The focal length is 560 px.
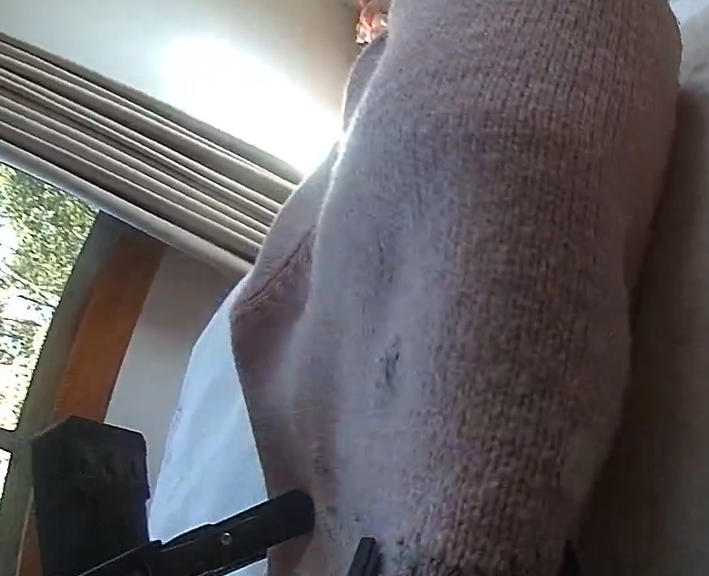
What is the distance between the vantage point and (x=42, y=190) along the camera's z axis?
4.430ft

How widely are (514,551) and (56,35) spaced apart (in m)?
1.708

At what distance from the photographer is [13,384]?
121.3 cm

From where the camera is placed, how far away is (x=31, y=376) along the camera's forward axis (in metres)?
1.231

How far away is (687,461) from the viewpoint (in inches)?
3.93

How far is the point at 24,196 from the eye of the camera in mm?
1324

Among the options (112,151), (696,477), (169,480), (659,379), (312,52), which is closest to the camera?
(696,477)

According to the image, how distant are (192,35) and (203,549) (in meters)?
1.743

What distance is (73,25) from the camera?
4.433ft

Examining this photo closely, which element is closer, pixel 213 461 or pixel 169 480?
pixel 213 461

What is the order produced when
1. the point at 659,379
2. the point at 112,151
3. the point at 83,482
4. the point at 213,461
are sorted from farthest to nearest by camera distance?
the point at 112,151 → the point at 213,461 → the point at 83,482 → the point at 659,379

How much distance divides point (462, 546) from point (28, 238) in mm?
1535

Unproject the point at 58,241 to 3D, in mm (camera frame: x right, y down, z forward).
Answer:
(-799, -160, 1357)

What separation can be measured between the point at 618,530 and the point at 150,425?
1.350 metres

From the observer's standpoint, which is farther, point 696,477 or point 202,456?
point 202,456

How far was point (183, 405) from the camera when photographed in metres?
0.802

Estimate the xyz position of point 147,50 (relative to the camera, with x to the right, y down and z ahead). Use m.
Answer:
(-0.635, -0.724, 1.484)

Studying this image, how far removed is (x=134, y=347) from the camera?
1.329m

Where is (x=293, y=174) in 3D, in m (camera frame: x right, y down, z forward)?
(-0.176, -0.322, 1.556)

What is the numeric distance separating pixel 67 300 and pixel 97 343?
0.468ft

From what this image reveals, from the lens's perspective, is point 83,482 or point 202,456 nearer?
point 83,482

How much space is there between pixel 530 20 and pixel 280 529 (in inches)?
7.95

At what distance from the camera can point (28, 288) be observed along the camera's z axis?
1.292 m
